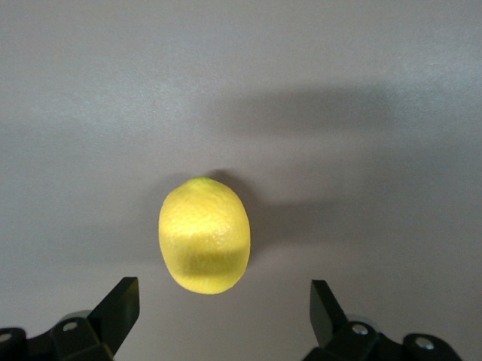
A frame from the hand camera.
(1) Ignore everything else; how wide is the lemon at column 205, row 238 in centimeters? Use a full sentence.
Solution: The lemon at column 205, row 238 is roughly 6.1 centimetres across.
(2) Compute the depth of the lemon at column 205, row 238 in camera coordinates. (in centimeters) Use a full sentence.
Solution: Looking through the camera, the lemon at column 205, row 238 is about 18.7 centimetres away.
